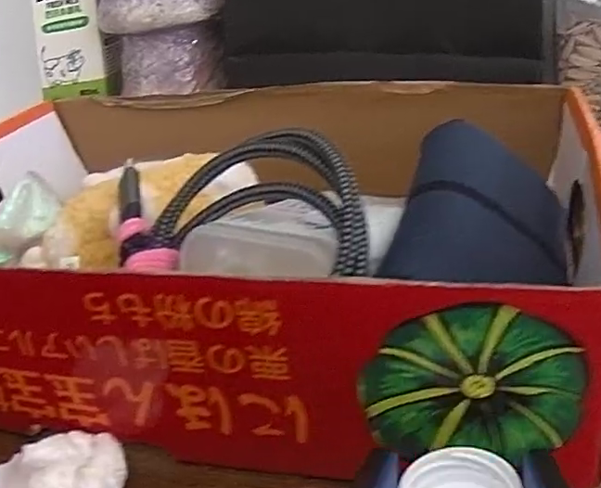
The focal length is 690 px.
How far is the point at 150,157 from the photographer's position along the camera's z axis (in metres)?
0.44

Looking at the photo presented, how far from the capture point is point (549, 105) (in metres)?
0.35

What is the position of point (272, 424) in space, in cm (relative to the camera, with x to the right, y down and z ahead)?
(-0.9, 5.2, 19.6)

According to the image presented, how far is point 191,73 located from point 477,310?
20.01 inches

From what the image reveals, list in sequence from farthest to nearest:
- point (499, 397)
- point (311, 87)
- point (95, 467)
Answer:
point (311, 87)
point (95, 467)
point (499, 397)

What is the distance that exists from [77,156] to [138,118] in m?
0.06

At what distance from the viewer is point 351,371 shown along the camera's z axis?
0.584 ft

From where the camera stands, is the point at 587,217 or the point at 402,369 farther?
the point at 587,217

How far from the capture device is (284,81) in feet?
1.84

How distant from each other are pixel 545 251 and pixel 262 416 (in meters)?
0.12

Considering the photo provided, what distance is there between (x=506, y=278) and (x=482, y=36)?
341 millimetres

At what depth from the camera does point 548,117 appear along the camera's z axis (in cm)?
35.4

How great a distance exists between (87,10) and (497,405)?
59.4cm

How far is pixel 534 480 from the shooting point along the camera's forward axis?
110 millimetres

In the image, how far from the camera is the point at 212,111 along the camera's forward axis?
41.2cm

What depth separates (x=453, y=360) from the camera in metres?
0.17

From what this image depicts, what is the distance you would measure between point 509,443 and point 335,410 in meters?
0.05

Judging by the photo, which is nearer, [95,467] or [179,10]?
[95,467]

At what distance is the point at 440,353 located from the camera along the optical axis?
0.17 meters

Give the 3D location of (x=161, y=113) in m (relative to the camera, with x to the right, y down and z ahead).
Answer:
(-0.089, -0.081, 0.422)

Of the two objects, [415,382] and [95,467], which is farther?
[95,467]

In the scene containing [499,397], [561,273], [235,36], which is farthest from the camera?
[235,36]

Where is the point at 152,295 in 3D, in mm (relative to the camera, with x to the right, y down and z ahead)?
(-40, 13, 184)
